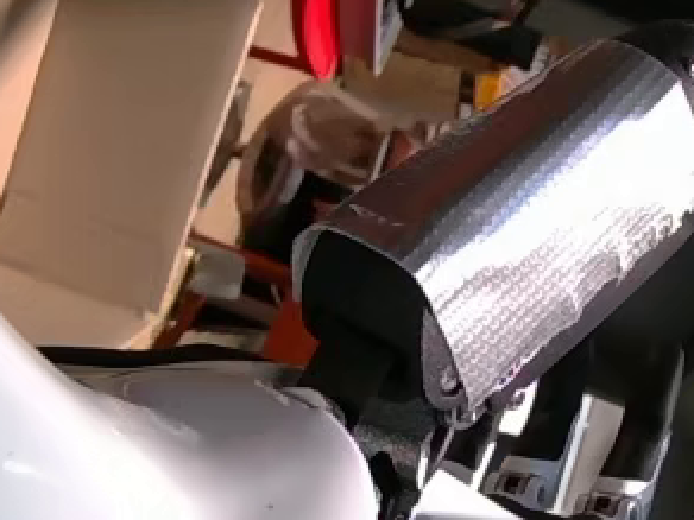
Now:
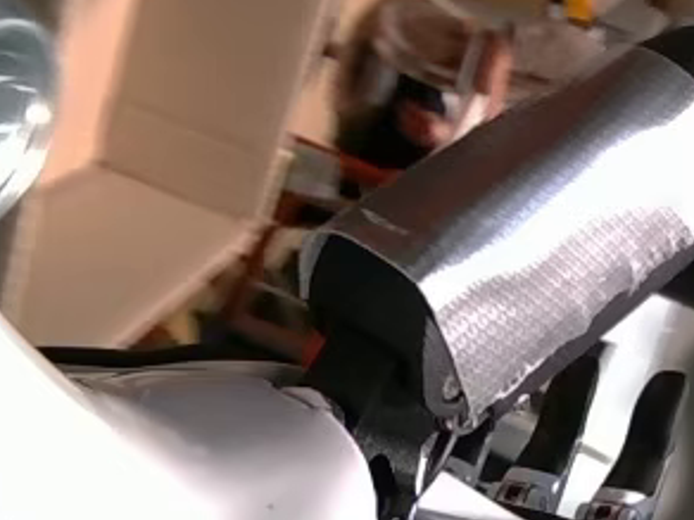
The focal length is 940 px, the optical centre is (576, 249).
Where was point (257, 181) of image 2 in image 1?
[162, 274]
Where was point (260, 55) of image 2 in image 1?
[162, 147]
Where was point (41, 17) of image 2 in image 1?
out of view
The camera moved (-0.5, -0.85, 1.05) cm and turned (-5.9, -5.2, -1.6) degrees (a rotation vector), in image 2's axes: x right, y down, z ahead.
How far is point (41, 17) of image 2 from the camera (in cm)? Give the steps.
In image 1: out of view, so can't triangulate
Depth by eye ≈ 24.4 cm
